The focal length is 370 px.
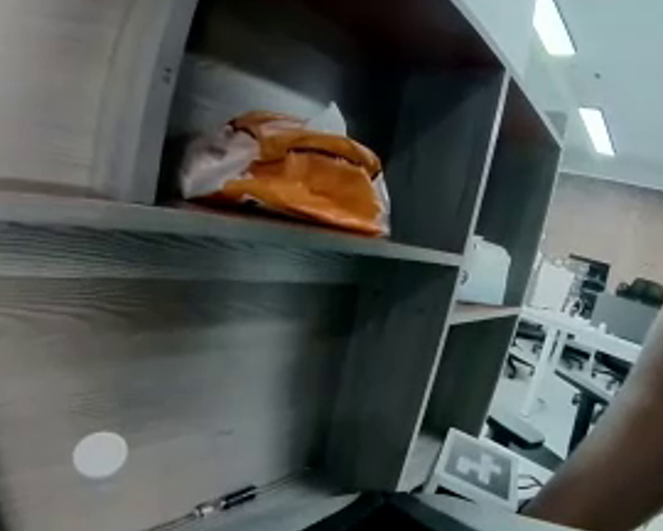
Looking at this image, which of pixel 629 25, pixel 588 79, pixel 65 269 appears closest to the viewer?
pixel 65 269

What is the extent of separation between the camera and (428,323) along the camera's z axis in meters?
0.40

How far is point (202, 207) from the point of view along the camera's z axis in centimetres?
24.7

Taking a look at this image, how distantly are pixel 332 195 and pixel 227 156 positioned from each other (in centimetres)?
9.7

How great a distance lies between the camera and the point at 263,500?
0.41 m

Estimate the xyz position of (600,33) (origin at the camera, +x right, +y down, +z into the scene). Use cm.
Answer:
(188.5, -178.1, 211.2)

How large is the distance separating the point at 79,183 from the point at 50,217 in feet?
0.45

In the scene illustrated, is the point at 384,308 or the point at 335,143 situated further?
the point at 384,308

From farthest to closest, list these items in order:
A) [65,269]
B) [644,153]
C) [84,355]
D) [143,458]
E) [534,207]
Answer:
[644,153] > [534,207] > [143,458] > [84,355] > [65,269]

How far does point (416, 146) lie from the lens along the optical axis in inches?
16.72

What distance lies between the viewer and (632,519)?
0.539 ft

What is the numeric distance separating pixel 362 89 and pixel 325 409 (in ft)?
1.34

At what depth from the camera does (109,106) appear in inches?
8.58

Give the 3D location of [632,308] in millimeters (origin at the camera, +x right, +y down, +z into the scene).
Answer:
(1987, 239, 1980)

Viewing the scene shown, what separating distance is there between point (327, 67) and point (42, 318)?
0.34 metres

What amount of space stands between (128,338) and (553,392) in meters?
3.55

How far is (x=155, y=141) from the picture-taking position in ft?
0.53

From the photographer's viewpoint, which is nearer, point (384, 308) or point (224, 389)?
point (224, 389)

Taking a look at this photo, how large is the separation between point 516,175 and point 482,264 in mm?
218

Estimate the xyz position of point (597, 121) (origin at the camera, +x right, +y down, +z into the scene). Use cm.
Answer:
(236.9, -139.2, 281.2)

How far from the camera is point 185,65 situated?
27.9 centimetres

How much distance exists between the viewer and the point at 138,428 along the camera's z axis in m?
0.31

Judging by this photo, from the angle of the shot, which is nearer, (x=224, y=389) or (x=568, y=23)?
(x=224, y=389)
